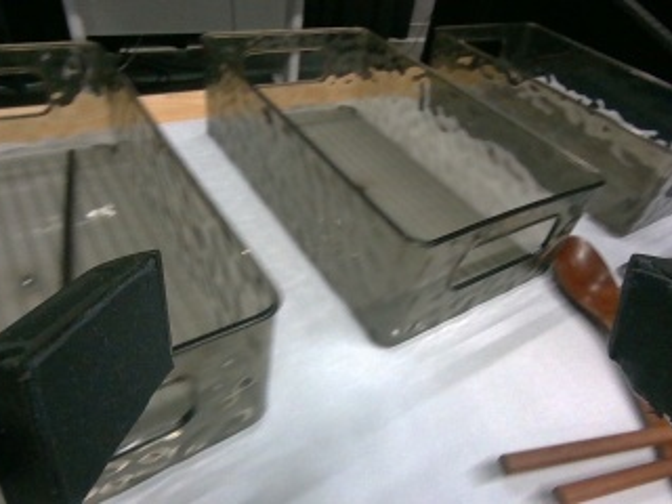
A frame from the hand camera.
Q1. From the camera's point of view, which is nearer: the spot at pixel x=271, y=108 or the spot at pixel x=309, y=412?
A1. The spot at pixel x=309, y=412

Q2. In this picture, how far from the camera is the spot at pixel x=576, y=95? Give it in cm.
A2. Around 49.3 cm

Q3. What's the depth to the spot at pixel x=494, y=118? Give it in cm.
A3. Around 31.9 cm

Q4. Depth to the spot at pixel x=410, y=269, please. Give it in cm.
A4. Around 20.7 cm

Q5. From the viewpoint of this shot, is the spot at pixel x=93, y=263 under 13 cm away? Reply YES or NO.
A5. NO

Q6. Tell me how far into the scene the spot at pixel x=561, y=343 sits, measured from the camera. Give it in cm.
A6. Around 26.7 cm

